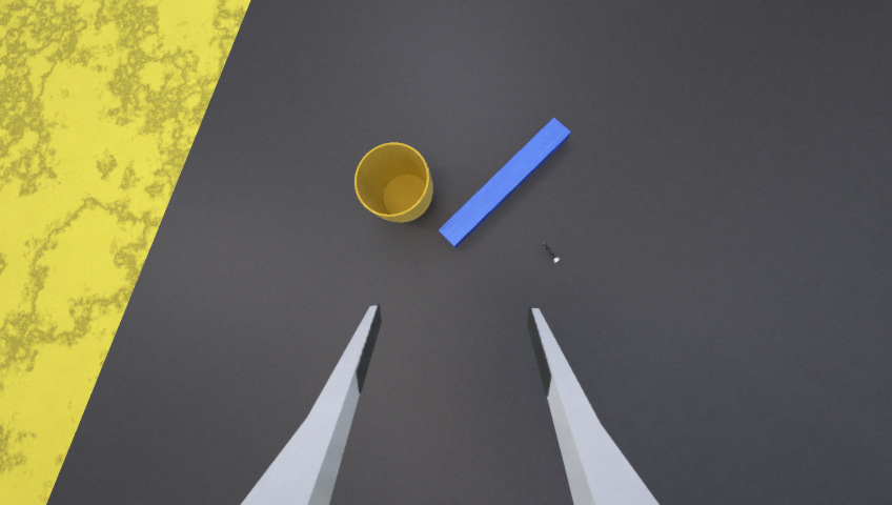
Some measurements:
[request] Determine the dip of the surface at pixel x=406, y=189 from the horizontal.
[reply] Approximately 0°
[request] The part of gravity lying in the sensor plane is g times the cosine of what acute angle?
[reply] Approximately 79°
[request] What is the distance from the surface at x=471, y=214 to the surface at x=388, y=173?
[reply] Approximately 76 millimetres
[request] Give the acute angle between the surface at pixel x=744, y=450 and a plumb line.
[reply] Approximately 90°
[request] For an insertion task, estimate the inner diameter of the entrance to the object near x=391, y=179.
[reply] Approximately 51 millimetres
